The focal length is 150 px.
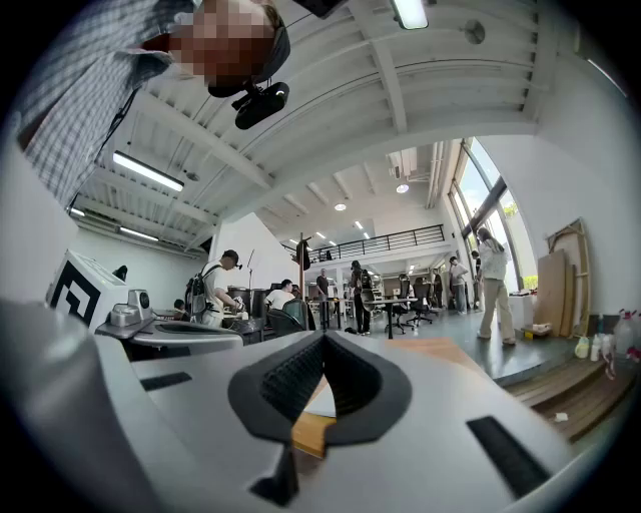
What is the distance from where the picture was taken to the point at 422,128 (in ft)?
3.86

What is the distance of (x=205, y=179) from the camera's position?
1.89 meters

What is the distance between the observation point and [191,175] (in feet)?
4.43

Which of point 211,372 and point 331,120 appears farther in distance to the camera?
point 331,120

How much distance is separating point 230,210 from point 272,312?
241.4 cm

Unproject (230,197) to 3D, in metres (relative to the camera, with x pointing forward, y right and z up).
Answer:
(2.423, -1.702, 1.068)

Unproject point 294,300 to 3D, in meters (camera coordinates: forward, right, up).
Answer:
(1.258, -0.247, -0.377)

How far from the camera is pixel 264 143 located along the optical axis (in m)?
1.54

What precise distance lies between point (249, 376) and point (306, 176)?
6.857 feet

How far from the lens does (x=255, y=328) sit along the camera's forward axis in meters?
1.74

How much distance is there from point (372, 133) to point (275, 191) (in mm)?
1483

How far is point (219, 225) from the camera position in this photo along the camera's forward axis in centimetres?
276.1

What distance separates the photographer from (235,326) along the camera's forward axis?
1.50 meters

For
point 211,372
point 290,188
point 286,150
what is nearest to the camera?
point 211,372

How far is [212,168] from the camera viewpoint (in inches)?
68.14

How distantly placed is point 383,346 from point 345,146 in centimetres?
203.0

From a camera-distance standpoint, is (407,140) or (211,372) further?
(407,140)
